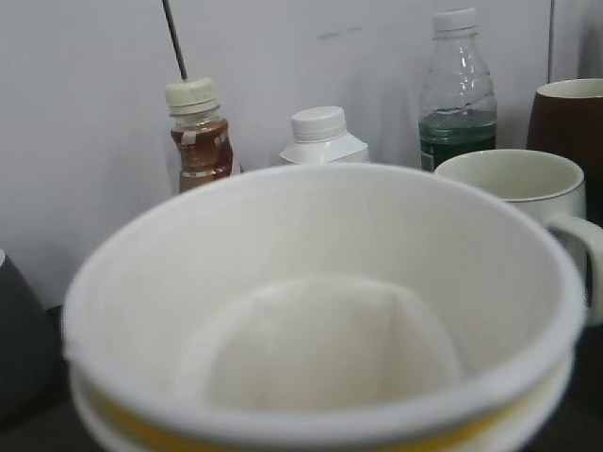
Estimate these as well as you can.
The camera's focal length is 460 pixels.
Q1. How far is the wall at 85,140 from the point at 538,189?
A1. ~31.7 cm

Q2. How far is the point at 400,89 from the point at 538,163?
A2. ~19.0 cm

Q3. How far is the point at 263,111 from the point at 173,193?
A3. ~10.4 cm

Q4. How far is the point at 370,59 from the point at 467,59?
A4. ~10.3 cm

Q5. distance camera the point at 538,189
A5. ~28.9 cm

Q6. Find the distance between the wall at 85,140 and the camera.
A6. ~35.0 cm

